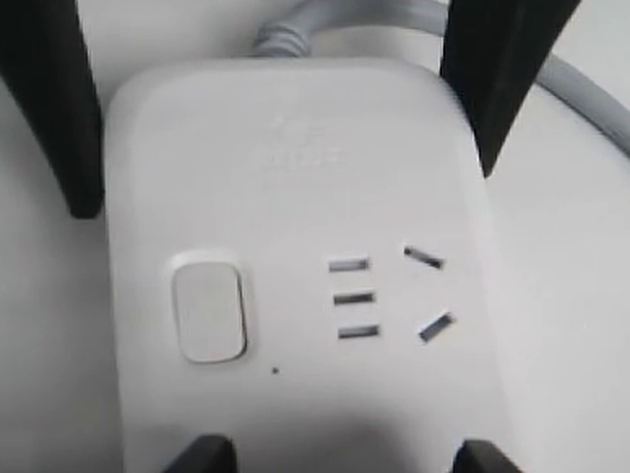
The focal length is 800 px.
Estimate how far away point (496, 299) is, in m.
0.146
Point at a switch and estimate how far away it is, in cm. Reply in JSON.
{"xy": [207, 288], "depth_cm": 13.6}
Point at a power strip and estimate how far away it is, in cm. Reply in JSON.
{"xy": [299, 228], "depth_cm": 14.2}
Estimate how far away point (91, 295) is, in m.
0.160
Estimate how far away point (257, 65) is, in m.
0.150
